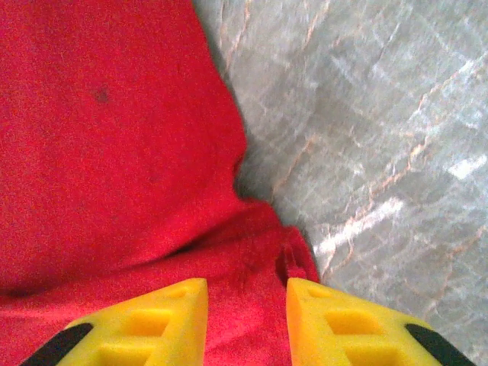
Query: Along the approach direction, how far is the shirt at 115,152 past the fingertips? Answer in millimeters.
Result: 76 millimetres.
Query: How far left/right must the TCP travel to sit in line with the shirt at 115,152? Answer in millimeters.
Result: Left: 68 millimetres.
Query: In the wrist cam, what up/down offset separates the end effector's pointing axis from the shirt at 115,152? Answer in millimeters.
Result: Up: 18 millimetres.
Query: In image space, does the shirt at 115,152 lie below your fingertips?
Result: No.
